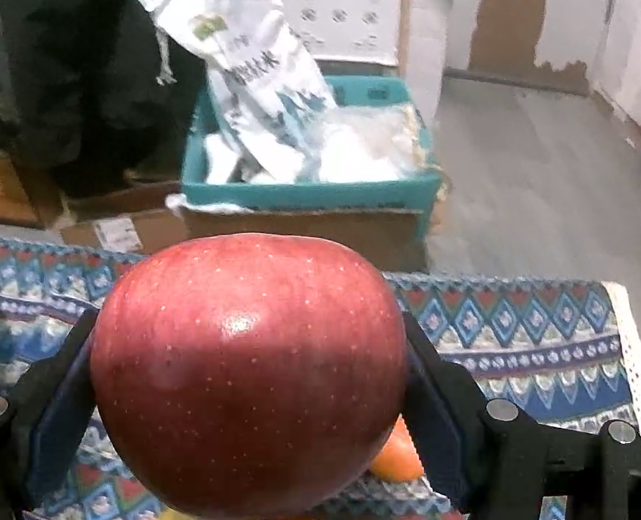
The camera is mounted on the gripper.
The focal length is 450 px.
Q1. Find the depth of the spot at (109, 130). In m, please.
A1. around 0.716 meters

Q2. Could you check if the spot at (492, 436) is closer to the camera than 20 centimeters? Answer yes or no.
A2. yes

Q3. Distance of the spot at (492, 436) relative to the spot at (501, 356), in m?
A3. around 0.360 meters

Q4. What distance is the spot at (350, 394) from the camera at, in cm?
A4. around 8.0 centimeters

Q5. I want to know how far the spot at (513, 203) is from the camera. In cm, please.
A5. around 112.3 centimeters

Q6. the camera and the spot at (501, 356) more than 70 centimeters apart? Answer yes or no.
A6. no

